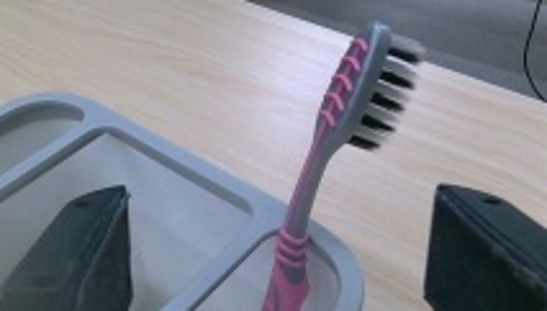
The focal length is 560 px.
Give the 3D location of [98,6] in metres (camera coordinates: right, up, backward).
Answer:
(-0.162, 0.138, -0.515)

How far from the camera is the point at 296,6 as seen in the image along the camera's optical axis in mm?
1934

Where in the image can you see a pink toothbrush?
(304, 194)

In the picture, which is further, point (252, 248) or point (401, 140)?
point (401, 140)

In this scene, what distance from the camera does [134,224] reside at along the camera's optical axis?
0.23 meters

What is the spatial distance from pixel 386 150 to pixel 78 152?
0.21 meters

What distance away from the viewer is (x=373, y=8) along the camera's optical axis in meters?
1.90

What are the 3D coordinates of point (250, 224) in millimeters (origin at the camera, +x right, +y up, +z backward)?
(-7, -20, -157)

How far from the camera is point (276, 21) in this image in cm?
48.3

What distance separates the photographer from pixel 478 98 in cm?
39.4

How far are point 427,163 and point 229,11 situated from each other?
9.53 inches

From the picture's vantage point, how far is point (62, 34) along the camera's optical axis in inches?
18.71

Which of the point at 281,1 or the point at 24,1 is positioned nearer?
the point at 24,1

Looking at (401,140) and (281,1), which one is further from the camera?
(281,1)

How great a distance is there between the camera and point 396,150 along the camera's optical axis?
355 mm

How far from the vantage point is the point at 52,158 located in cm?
18.1

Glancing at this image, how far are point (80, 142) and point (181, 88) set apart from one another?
22.5 cm

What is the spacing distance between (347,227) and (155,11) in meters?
0.30
